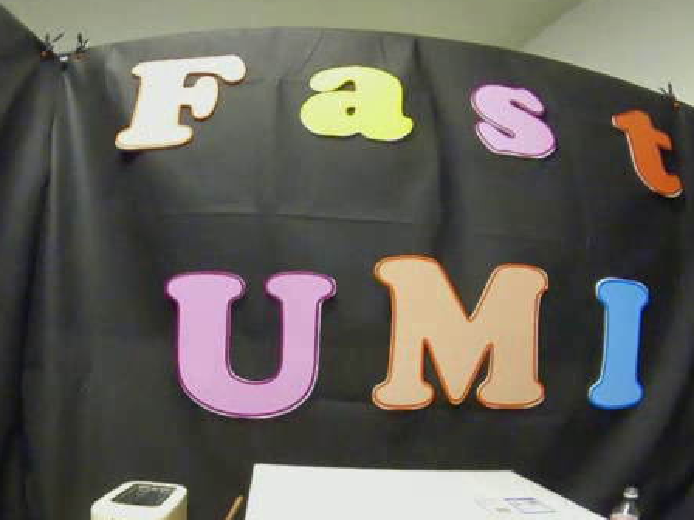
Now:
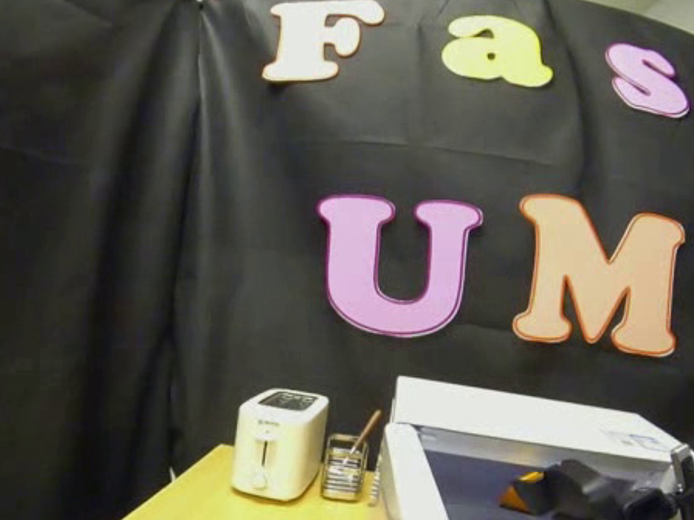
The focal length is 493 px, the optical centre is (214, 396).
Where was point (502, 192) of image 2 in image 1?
[357, 257]
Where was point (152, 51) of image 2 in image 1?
[4, 118]
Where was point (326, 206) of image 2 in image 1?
[174, 285]
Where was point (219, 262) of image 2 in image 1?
[64, 347]
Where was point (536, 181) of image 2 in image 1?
[393, 242]
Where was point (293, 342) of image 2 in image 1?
[147, 430]
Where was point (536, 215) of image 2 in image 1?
[392, 279]
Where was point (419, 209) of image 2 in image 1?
[270, 283]
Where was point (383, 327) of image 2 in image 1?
[237, 409]
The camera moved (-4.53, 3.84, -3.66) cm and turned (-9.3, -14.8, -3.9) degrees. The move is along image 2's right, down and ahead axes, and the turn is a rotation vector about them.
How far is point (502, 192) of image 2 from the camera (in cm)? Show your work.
Match in image 1: (357, 257)
Lens distortion: too large to triangulate
Estimated depth ~ 70.5 cm
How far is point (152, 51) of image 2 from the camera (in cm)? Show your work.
Match in image 1: (4, 118)
Lens distortion: too large to triangulate
Estimated depth ~ 74.2 cm
